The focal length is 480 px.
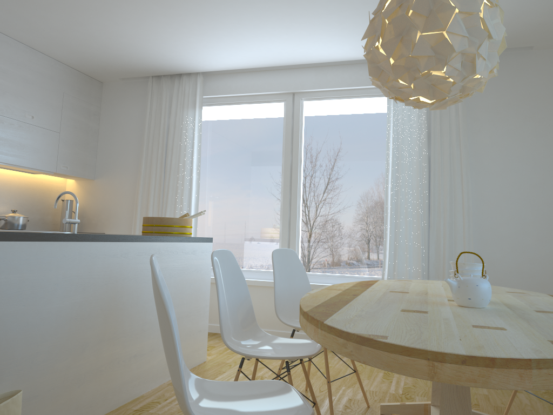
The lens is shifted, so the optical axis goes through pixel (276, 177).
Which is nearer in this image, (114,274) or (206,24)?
(114,274)

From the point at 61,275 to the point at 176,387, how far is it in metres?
1.24

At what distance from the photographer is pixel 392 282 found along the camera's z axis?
2.85 meters

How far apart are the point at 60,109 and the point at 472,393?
452cm

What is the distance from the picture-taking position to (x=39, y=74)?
15.4ft

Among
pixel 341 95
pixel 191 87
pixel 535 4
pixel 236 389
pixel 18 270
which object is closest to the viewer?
pixel 236 389

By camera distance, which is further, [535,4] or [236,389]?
[535,4]

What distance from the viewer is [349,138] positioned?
4745 mm

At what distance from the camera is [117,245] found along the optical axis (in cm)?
266

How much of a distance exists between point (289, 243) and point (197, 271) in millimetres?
1436

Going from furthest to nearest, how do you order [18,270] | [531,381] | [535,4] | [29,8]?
[29,8] > [535,4] > [18,270] > [531,381]

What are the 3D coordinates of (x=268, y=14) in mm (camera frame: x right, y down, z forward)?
(-61, -1279, 3753)

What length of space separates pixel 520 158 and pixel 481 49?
8.40 feet

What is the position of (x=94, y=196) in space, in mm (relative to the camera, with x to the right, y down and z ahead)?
(-2081, 218, 5457)

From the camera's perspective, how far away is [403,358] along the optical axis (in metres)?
1.11

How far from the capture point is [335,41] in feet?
13.8

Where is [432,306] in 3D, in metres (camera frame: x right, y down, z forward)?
(0.60, 0.49, 1.83)

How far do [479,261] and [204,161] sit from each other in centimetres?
289

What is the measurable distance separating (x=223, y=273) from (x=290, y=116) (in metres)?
2.88

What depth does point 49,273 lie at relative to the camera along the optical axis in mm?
2176

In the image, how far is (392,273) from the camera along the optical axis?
14.1 ft

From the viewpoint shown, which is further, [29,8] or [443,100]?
[29,8]

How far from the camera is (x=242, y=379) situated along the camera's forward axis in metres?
3.27
